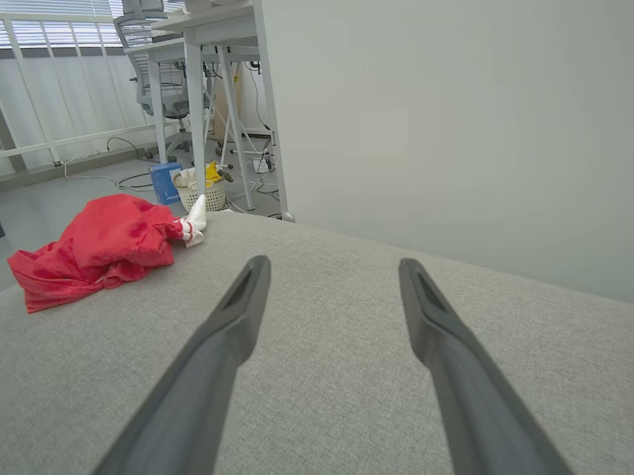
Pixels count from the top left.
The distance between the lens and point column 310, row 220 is 84.5 centimetres.
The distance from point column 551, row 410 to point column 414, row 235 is 47.8 centimetres.
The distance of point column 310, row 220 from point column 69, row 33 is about 287.6 centimetres.
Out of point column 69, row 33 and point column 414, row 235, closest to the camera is point column 414, row 235.
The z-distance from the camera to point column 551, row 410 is 20.4 centimetres.
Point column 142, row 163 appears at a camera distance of 281.0 centimetres.
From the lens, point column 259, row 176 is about 218.9 centimetres away.
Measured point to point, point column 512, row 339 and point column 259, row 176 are 206.2 centimetres apart.
